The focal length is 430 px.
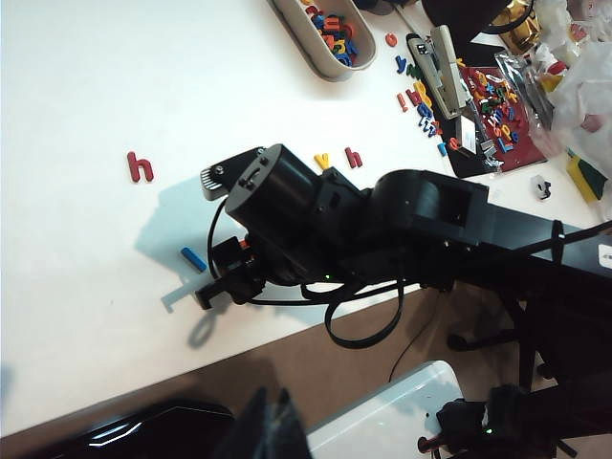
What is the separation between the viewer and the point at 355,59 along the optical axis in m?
0.663

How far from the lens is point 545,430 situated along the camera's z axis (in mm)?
441

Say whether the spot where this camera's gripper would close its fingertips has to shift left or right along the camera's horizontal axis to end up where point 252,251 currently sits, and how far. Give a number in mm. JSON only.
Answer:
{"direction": "left", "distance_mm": 46}

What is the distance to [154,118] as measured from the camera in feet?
1.574

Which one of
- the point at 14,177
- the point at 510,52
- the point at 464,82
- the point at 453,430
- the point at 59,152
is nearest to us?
the point at 14,177

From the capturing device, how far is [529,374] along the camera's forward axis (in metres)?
1.733

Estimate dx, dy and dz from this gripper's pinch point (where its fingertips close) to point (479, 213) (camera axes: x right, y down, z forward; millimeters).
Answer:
(106, -48, 159)

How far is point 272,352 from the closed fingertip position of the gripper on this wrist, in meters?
1.237

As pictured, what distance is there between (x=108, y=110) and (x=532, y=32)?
3.244 ft

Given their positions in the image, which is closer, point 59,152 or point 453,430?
point 59,152

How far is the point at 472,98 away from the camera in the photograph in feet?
2.810

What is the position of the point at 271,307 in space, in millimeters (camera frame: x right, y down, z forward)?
(-49, 88, 496)

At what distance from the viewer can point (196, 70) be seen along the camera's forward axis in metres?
0.528

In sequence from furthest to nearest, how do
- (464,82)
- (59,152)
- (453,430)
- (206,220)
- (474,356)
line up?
(474,356), (464,82), (453,430), (206,220), (59,152)

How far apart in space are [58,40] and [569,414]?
620mm

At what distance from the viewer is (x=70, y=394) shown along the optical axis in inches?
14.57

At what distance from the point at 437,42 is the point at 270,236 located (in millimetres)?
630

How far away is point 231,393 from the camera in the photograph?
1182mm

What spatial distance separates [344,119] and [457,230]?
440mm

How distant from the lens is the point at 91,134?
1.436 feet

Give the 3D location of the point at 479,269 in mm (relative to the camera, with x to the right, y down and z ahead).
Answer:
(98, 23, 257)

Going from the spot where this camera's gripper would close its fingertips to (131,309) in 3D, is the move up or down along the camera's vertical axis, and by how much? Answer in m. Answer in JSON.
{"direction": "down", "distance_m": 0.037}

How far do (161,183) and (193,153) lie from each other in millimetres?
55

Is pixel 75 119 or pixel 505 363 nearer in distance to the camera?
pixel 75 119

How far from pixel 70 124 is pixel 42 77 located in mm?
53

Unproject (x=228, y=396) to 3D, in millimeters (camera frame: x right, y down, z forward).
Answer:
(-232, 447, 1175)
